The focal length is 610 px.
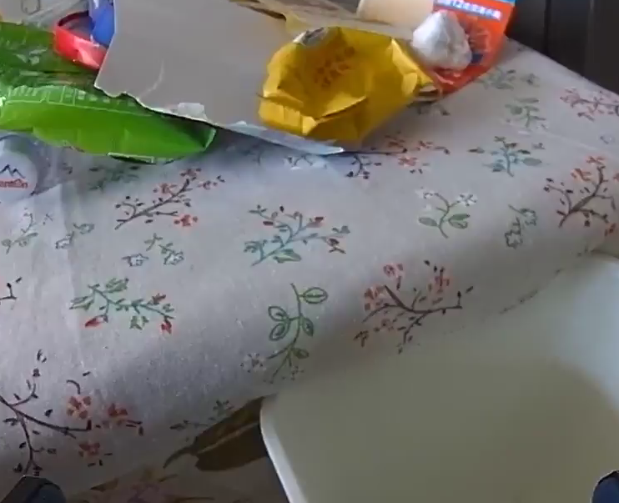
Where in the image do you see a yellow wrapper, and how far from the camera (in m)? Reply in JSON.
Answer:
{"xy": [334, 84], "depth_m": 0.321}

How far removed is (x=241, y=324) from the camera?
24.6cm

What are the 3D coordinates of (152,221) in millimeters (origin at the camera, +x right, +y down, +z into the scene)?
(-79, -16, 306)

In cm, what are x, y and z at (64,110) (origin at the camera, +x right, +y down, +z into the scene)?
(-12.4, -7.2, 29.3)

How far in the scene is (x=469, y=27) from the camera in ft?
1.431

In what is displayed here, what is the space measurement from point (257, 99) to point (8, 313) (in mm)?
163

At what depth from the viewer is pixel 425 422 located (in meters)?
0.354

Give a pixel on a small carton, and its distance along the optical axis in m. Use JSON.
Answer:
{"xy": [475, 5], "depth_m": 0.434}

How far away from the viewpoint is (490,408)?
14.66 inches

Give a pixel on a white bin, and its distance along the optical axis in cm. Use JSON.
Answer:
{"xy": [500, 480], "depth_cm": 40.1}

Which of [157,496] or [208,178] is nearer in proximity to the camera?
[157,496]

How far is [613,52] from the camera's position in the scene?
1.795 feet

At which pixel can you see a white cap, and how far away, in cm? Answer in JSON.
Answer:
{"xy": [6, 173], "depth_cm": 30.1}

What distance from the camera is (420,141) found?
0.343 m

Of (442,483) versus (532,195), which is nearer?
(532,195)

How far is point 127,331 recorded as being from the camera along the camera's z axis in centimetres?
24.4

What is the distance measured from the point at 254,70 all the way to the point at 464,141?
0.124 m

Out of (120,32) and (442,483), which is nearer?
(120,32)

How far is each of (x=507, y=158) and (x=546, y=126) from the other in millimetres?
49

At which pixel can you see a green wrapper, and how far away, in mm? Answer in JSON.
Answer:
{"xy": [58, 97], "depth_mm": 291}

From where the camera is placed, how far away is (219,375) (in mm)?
243

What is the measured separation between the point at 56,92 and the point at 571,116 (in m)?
0.298
